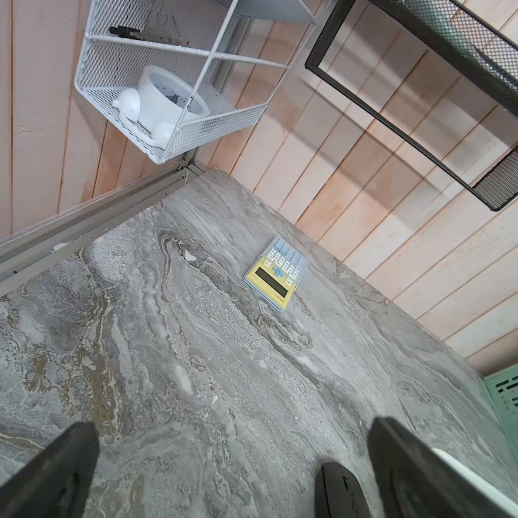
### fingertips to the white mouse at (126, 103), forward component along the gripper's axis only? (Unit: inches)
11.5 in ahead.

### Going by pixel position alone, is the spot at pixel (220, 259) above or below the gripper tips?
The spot at pixel (220, 259) appears above the gripper tips in the shot.

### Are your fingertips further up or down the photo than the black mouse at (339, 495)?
In the photo, the fingertips appear further up.

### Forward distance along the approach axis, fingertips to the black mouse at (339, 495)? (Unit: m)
0.097 m forward.

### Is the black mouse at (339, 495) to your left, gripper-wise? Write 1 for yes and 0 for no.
0

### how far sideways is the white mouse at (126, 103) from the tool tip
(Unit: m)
About 0.115 m to the left.

